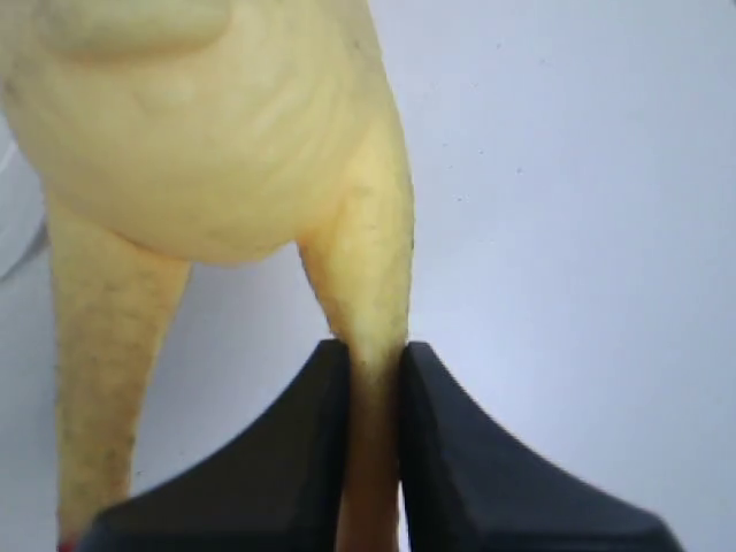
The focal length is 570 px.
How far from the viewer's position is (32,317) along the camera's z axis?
0.804 ft

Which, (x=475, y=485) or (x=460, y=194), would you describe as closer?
(x=475, y=485)

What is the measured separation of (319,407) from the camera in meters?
0.087

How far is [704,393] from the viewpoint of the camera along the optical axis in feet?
0.932

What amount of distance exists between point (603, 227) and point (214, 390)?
203 millimetres

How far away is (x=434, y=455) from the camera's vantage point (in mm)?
74

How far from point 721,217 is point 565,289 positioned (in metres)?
0.094

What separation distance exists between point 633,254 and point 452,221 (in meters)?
0.094

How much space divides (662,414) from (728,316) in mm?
61

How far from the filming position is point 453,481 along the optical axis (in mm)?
65

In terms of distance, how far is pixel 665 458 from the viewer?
278 millimetres

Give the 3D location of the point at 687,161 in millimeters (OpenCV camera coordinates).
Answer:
(166, -47, 296)

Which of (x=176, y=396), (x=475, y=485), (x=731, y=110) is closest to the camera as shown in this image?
(x=475, y=485)

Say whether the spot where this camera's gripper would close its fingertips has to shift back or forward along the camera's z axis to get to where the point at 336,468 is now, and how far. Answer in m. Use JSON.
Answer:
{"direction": "back", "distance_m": 0.026}

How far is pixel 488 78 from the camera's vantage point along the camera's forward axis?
287 millimetres

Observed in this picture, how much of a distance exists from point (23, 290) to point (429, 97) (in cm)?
20.4

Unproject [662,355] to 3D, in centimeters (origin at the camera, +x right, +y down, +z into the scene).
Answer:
(14.7, 5.1, 28.3)

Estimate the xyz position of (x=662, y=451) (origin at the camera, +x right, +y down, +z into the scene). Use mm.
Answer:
(144, 96, 278)

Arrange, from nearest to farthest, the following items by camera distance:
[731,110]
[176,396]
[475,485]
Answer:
[475,485] < [176,396] < [731,110]

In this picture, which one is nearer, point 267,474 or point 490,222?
point 267,474

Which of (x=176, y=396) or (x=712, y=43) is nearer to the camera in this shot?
(x=176, y=396)

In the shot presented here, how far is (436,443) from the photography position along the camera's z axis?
3.02 inches

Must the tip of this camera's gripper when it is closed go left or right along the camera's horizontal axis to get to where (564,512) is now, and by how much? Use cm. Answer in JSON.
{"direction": "right", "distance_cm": 1.8}

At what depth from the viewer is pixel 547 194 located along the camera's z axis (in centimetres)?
28.4

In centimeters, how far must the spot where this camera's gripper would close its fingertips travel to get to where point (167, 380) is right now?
15.9

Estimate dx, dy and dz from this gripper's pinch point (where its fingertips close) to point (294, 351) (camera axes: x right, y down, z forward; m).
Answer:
(-0.034, 0.011, 0.139)

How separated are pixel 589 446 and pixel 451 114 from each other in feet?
0.571
